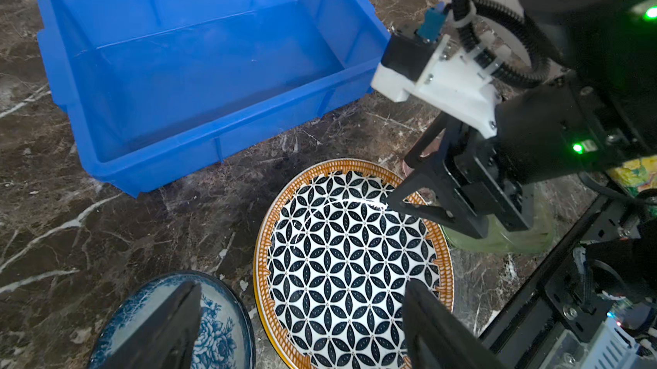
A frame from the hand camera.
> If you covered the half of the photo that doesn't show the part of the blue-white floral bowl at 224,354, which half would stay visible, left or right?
Left
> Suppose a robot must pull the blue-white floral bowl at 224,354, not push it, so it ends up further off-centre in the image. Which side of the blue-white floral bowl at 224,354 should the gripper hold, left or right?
Left
